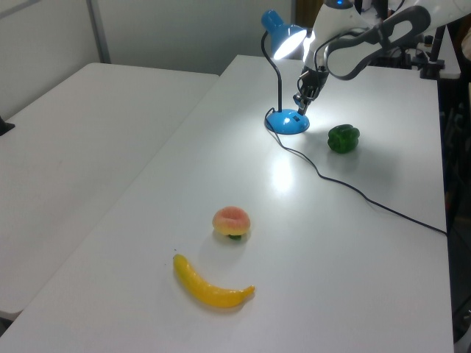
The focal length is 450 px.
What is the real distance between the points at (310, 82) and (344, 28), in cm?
18.0
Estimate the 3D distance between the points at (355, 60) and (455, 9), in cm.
22.1
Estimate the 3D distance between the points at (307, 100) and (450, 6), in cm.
47.0
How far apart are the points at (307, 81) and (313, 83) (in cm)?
1.7
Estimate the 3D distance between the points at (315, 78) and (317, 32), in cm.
13.2
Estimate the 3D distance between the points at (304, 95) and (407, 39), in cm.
36.9
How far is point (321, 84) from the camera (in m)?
1.254
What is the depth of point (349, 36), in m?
1.070
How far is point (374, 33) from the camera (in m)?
0.993
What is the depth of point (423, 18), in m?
0.936
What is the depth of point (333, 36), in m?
1.128
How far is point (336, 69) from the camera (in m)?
1.068
